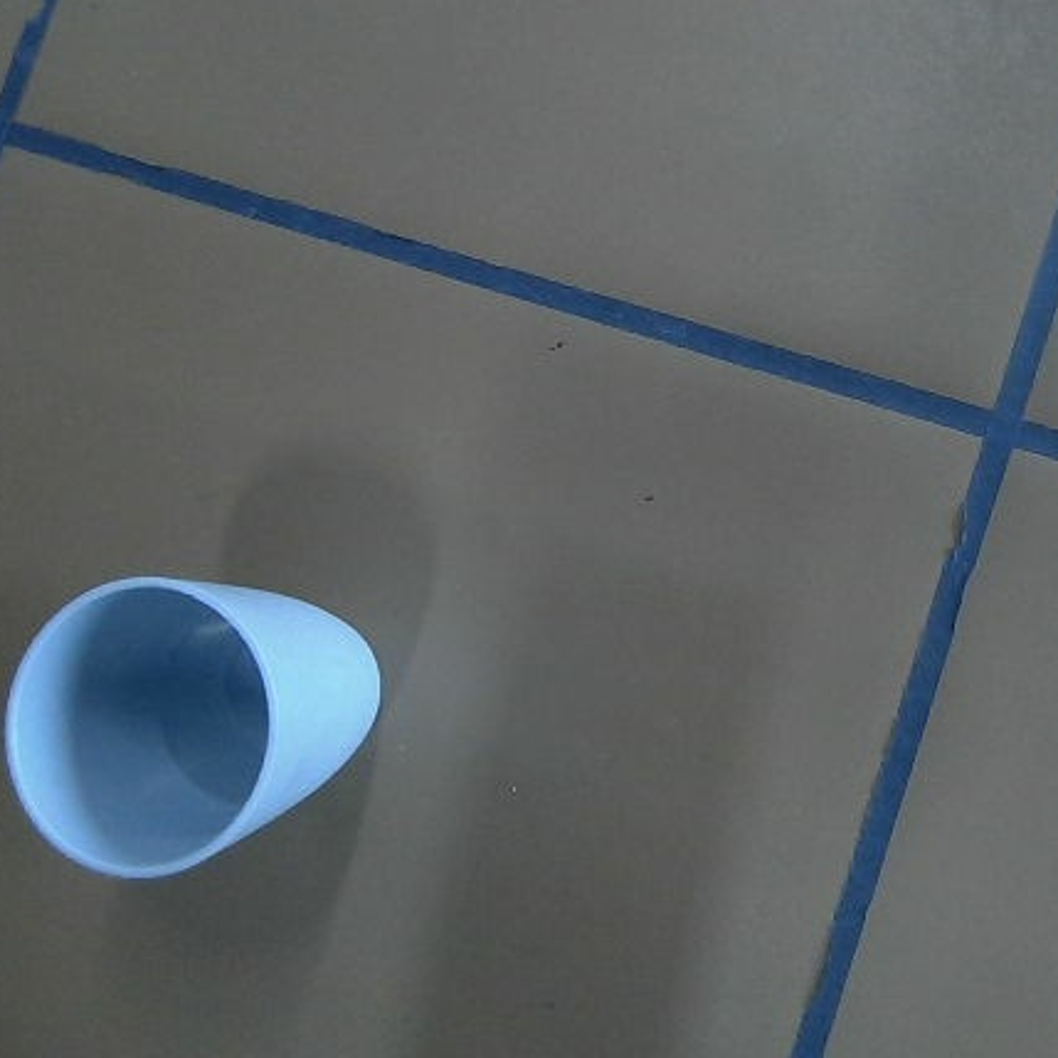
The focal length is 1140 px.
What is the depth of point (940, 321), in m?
0.397
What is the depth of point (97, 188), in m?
0.435
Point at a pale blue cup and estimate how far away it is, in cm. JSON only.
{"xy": [164, 726], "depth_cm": 36.8}
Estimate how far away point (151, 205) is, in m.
0.432
